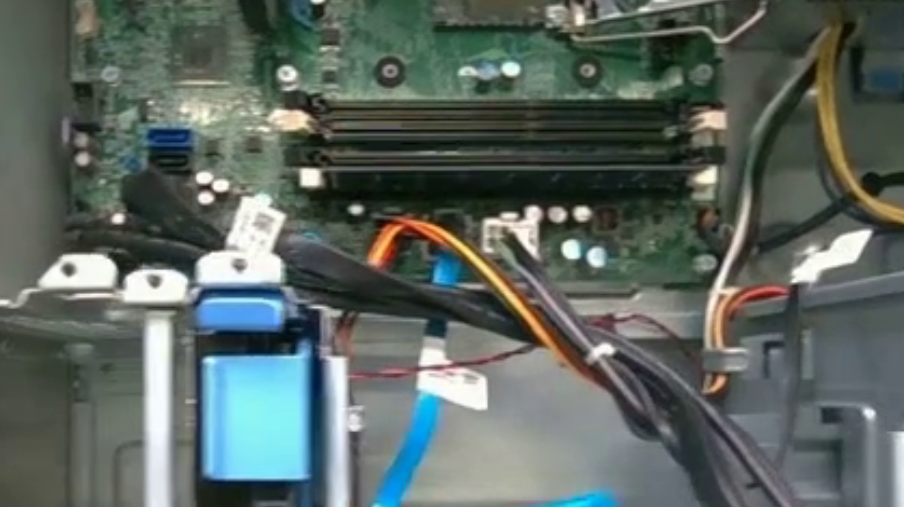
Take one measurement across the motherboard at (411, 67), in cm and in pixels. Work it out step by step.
Physical size ≈ 24.2 cm
Edges: (74, 67), (717, 67)
Size in pixels = 717 − 74 = 643 px
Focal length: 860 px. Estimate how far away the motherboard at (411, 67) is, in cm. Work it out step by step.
Distance from the camera = focal length × physical size ÷ size in pixels = 860 × 24.2 ÷ 643 = 32.4 cm
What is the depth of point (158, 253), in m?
0.268
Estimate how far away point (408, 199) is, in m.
0.316
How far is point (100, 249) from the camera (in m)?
0.285
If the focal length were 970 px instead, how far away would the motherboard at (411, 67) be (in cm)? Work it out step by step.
Distance from the camera = focal length × physical size ÷ size in pixels = 970 × 24.2 ÷ 643 = 36.5 cm
